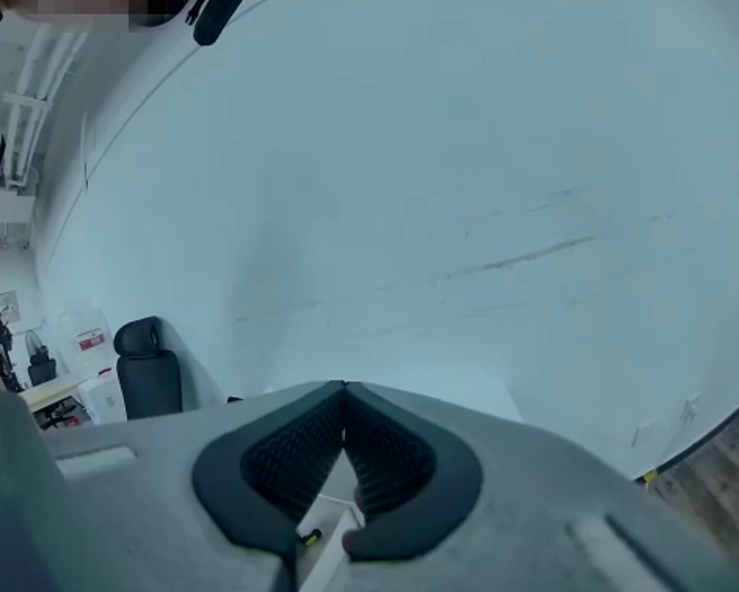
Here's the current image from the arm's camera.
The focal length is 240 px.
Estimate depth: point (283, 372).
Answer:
Somewhere near 67.8 centimetres.
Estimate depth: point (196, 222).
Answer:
Somewhere near 61.1 centimetres.
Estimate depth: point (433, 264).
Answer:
Somewhere near 50.7 centimetres.
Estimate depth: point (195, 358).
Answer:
Somewhere near 76.9 centimetres.
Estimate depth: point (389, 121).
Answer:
Somewhere near 43.6 centimetres.
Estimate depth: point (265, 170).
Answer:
Somewhere near 52.4 centimetres.
